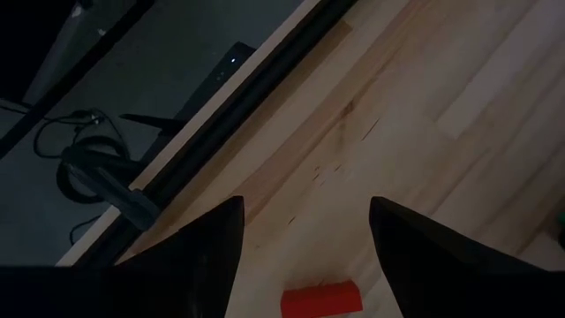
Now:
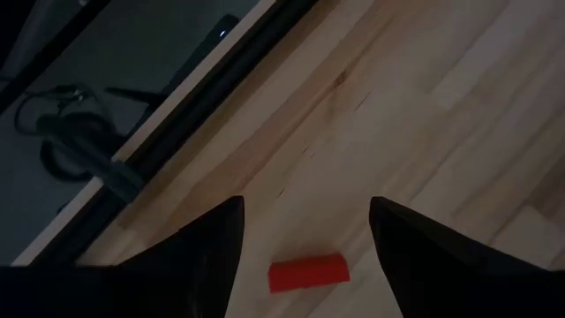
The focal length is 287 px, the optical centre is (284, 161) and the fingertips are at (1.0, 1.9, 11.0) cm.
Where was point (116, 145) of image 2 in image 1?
[134, 174]
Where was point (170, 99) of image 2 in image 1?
[187, 128]
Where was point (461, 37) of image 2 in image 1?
[464, 67]
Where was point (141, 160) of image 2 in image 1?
[158, 189]
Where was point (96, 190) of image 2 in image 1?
[114, 218]
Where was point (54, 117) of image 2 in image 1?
[74, 145]
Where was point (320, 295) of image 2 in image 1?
out of view
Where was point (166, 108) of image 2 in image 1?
[183, 136]
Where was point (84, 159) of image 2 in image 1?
[103, 189]
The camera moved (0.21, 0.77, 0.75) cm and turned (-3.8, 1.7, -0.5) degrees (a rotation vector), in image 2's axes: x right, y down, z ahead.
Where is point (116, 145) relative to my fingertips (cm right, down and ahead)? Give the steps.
Same point in image 1: (134, 174)
Lens distortion: small
Corrected for the turn = (134, 174) rotated by (3.8, -1.7, 0.5) degrees = (123, 154)
Shift in y = 154 - 145 = 9 px, too small to triangulate
Estimated depth ≈ 24.6 cm
Right of the camera = (x - centre x) × depth / focal length = (116 - 284) × 24.6 / 287 = -14.4 cm
Down from the camera = (y - centre y) × depth / focal length = (145 - 161) × 24.6 / 287 = -1.4 cm
Offset = (right, down, depth) - fingertips = (-14.4, -1.4, 24.6) - (1.0, 1.9, 11.0) = (-15.4, -3.3, 13.6) cm
Would the fingertips close on that exact spot? no
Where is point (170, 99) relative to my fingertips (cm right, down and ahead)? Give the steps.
Same point in image 1: (187, 128)
Lens distortion: small
Corrected for the turn = (187, 128) rotated by (3.8, -1.7, 0.5) degrees = (177, 107)
Shift in y = 107 - 99 = 8 px, too small to triangulate
Estimated depth ≈ 24.9 cm
Right of the camera = (x - centre x) × depth / focal length = (170 - 284) × 24.9 / 287 = -9.9 cm
Down from the camera = (y - centre y) × depth / focal length = (99 - 161) × 24.9 / 287 = -5.4 cm
Offset = (right, down, depth) - fingertips = (-9.9, -5.4, 24.9) - (1.0, 1.9, 11.0) = (-10.9, -7.3, 13.9) cm
Would the fingertips close on that exact spot? no
